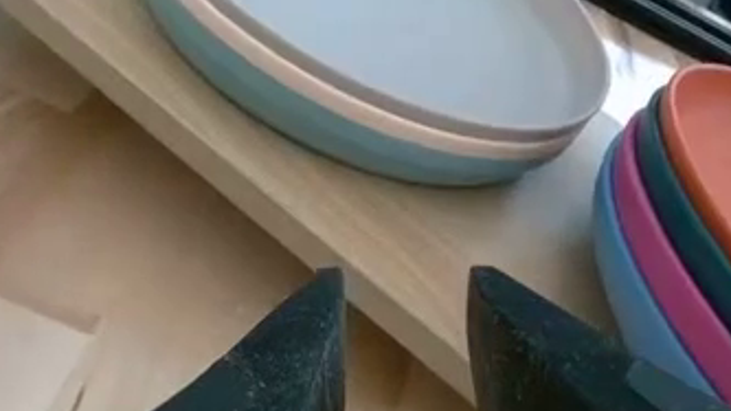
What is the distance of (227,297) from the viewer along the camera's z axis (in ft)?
0.76

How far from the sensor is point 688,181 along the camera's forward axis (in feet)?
0.59

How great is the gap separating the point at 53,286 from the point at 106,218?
0.03 metres

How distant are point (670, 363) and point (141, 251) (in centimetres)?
15.7

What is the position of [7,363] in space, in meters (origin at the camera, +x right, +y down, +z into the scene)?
(-0.093, 0.041, 0.186)

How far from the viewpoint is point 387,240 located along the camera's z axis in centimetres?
20.8

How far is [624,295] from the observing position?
0.629 ft

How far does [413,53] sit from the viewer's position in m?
0.25

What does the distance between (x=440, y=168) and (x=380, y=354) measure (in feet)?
0.22

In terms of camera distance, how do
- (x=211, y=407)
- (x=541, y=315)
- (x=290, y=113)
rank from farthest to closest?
1. (x=290, y=113)
2. (x=541, y=315)
3. (x=211, y=407)

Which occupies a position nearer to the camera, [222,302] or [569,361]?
[569,361]

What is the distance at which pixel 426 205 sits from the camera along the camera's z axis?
0.23m

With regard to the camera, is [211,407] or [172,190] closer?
[211,407]

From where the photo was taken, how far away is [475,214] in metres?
0.23

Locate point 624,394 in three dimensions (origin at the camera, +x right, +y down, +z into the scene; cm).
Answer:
(2.4, 1.8, 6.8)

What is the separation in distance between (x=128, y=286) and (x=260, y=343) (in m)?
0.15

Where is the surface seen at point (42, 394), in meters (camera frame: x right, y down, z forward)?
(-0.084, 0.049, 0.185)

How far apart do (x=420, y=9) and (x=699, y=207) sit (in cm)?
14.1

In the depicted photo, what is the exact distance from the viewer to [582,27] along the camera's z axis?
11.46 inches

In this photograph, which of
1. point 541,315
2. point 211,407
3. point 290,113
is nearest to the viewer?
point 211,407

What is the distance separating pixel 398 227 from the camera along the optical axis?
21.5 cm

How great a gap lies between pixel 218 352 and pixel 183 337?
11 millimetres

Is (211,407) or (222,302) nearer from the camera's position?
(211,407)
